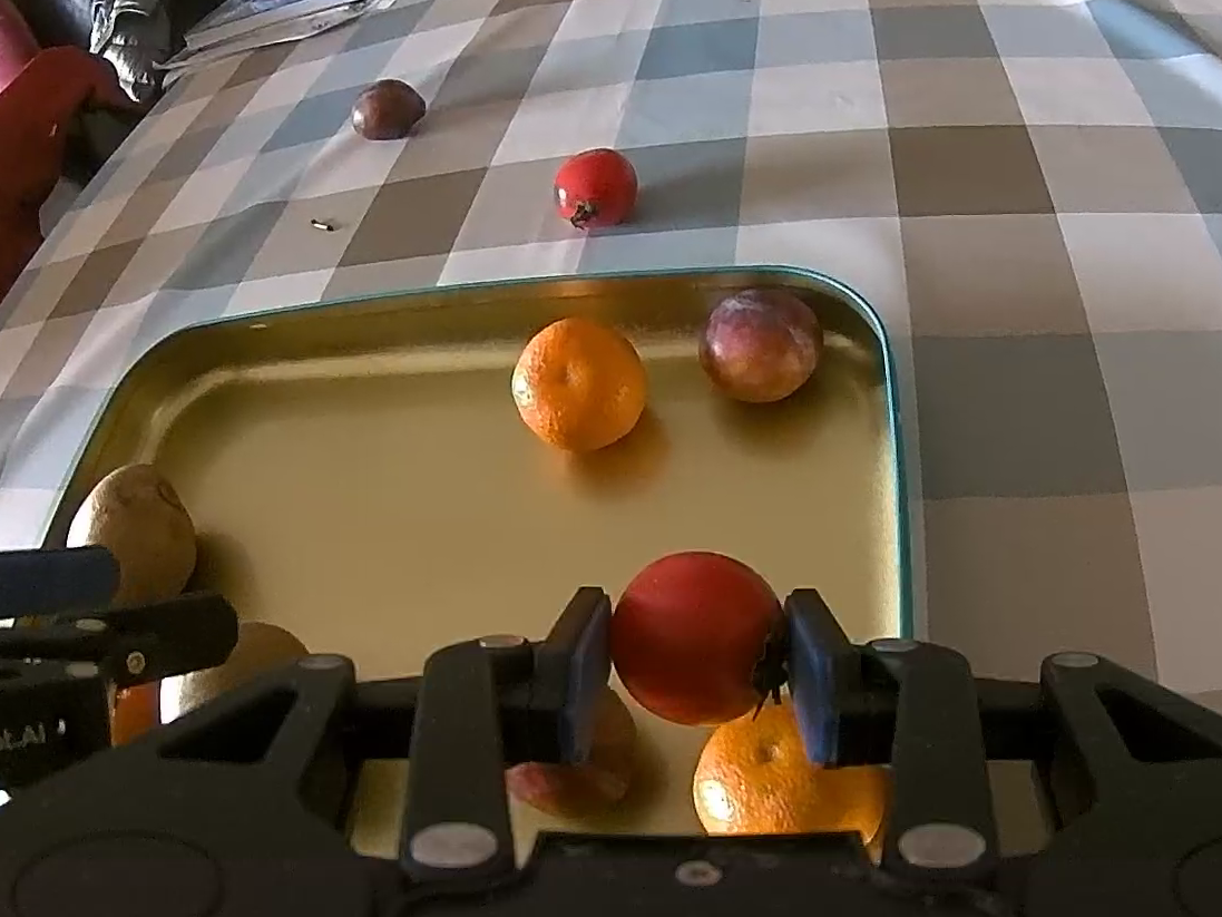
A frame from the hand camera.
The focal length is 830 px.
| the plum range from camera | 248 mm |
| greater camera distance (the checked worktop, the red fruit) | the checked worktop |
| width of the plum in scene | 38 mm |
